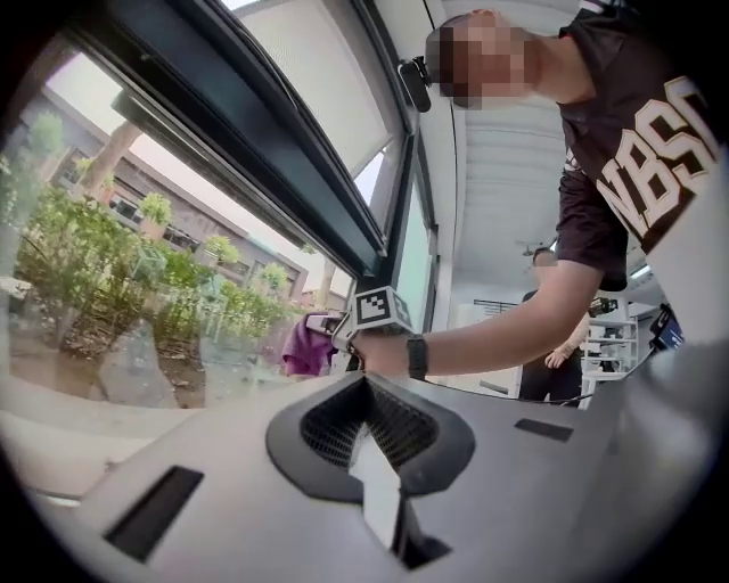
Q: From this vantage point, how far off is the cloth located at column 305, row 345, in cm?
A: Around 30.7 cm
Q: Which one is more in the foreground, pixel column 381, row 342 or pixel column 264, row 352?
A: Pixel column 381, row 342
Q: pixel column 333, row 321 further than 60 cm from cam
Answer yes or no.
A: No
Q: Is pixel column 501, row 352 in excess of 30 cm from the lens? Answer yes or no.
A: No
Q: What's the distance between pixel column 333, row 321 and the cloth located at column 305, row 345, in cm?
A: Around 7.8 cm
